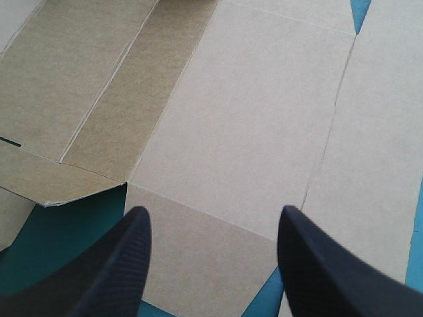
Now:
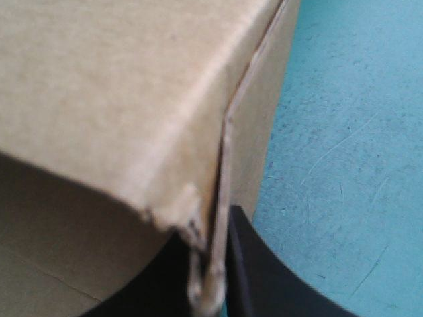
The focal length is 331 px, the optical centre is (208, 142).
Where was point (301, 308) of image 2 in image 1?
on the gripper
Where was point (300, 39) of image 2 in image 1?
out of view
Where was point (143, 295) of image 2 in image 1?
on the gripper
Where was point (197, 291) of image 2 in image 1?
on the gripper
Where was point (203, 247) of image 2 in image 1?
on the gripper
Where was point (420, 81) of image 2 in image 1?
out of view
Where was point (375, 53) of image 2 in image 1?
out of view
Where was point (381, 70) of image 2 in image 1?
out of view
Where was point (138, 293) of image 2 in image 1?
on the gripper
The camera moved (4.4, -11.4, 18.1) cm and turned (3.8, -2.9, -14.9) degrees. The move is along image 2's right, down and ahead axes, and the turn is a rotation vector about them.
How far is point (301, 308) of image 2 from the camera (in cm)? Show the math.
Same point in image 1: it moves with the camera, so can't triangulate
Depth by eye ≈ 6.2 cm
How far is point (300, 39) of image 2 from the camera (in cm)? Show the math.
Same point in image 1: out of view, so can't triangulate
Depth by eye ≈ 32.9 cm
